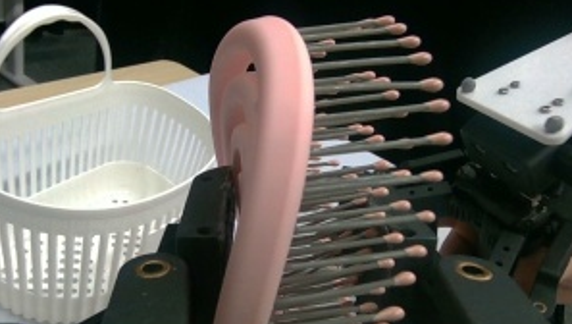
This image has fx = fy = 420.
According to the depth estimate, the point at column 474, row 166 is 24.4 cm from the camera.
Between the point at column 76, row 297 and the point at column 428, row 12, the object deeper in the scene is the point at column 428, row 12.
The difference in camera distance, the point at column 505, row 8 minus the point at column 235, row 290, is 107.9 cm.
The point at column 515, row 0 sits 112.6 cm from the camera.
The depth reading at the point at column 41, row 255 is 20.1 cm.
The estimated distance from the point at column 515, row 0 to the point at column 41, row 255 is 124.9 cm.
